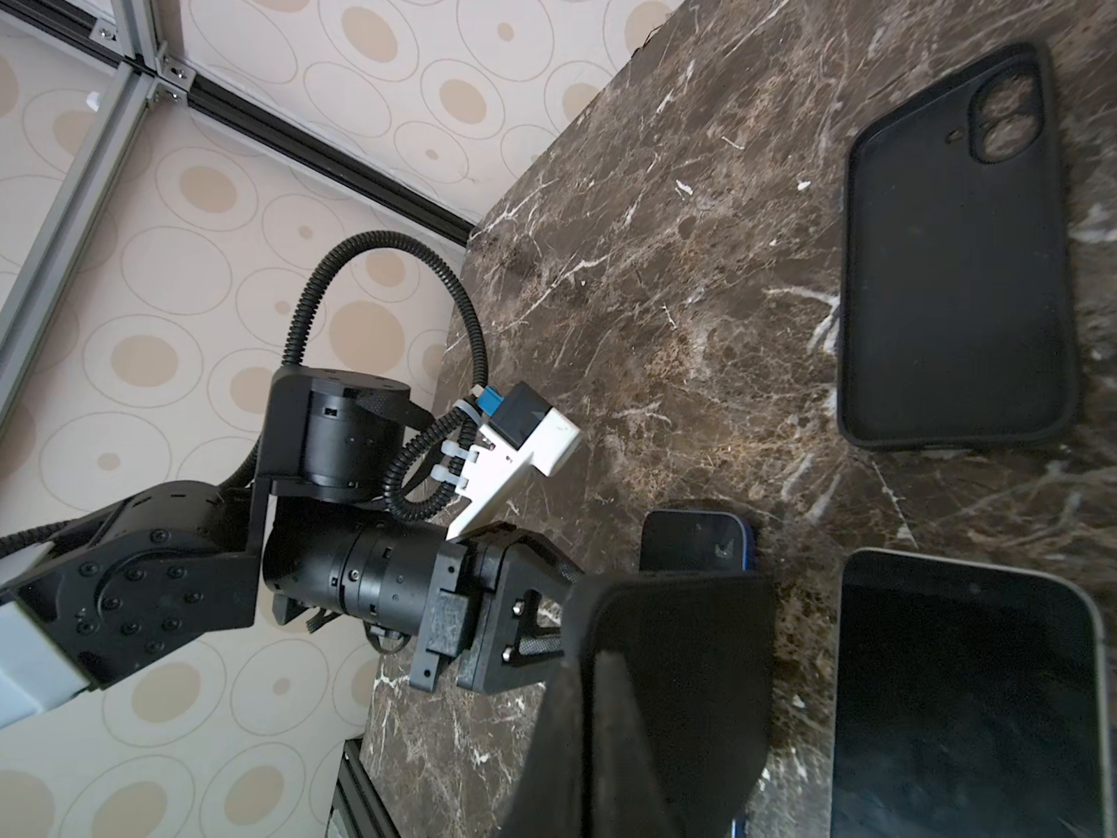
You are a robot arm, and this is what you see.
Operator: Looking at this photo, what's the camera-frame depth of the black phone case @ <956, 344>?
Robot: 0.179 meters
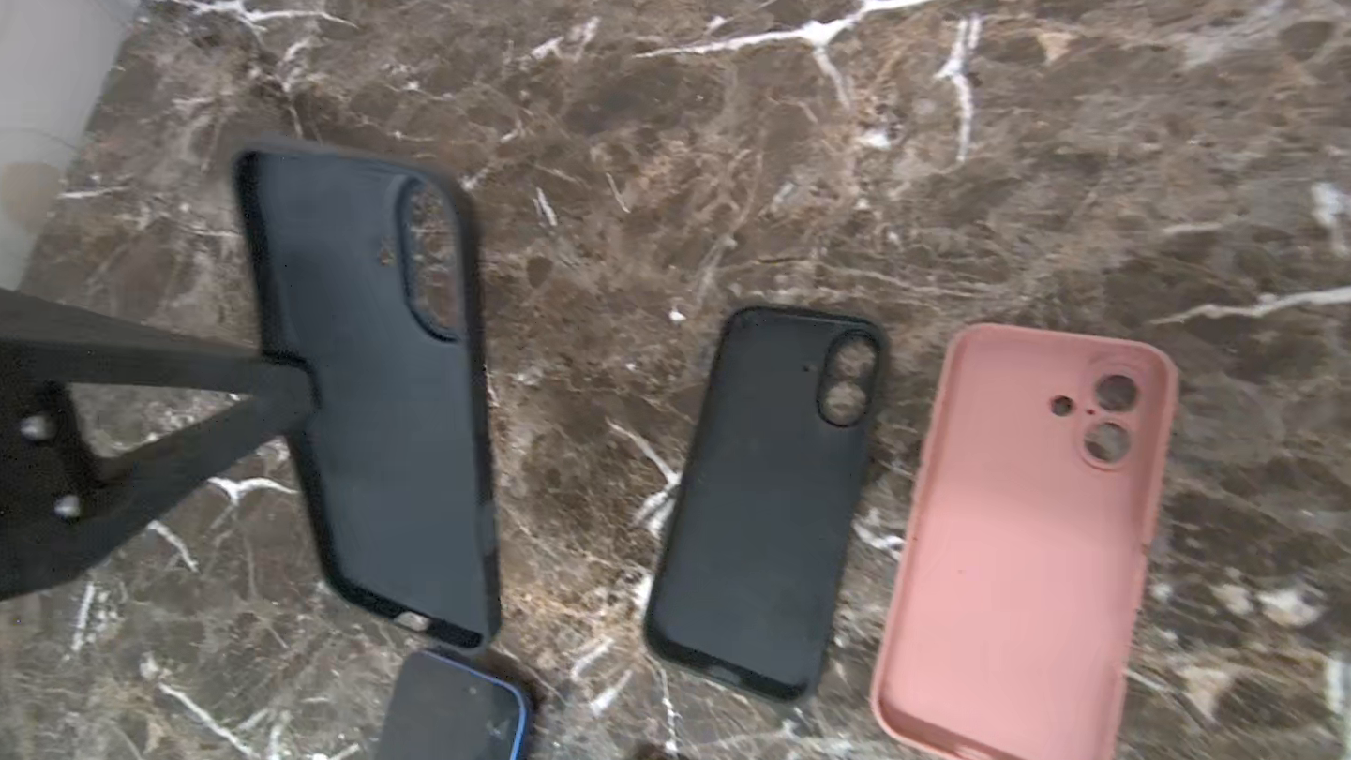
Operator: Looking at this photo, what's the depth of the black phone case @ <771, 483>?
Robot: 0.263 meters
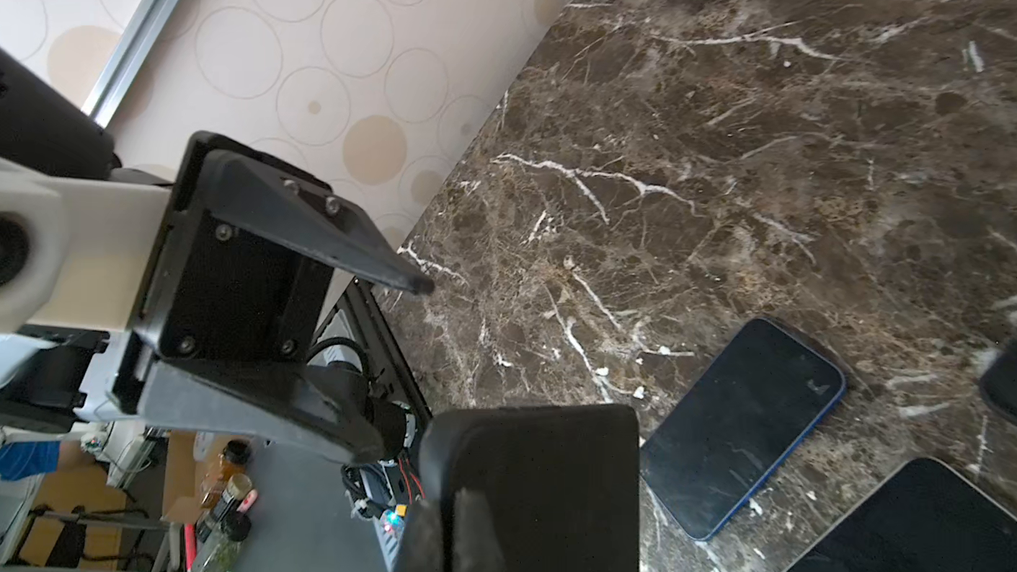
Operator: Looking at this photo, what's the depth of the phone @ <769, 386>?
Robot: 0.339 meters
